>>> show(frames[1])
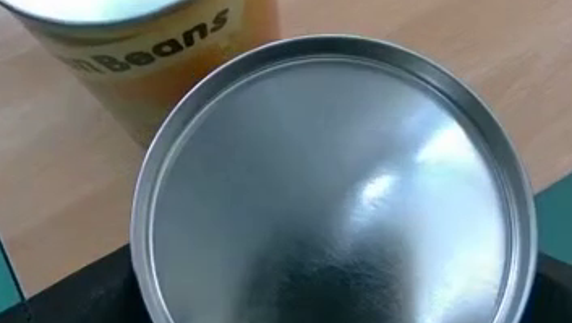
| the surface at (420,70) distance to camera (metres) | 0.092 |
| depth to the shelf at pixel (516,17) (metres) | 0.197 |
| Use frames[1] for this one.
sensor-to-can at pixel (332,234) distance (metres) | 0.086 |
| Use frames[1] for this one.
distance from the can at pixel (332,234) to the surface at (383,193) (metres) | 0.011 |
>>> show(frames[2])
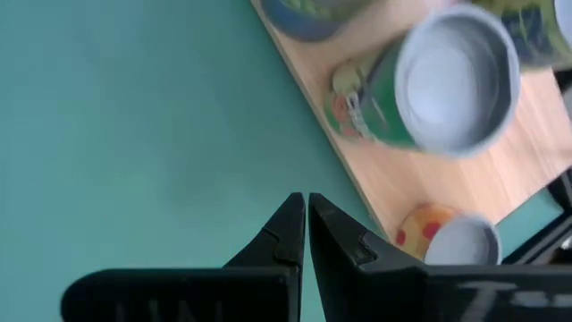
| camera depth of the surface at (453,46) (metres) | 0.128 |
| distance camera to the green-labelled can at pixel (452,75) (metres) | 0.130 |
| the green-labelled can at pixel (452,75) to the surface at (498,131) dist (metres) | 0.033 |
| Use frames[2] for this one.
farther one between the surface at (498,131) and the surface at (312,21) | surface at (312,21) |
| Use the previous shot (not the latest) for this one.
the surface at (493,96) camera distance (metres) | 0.188 |
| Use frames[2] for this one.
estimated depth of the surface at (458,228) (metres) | 0.198 |
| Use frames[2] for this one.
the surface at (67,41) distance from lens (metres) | 0.200 |
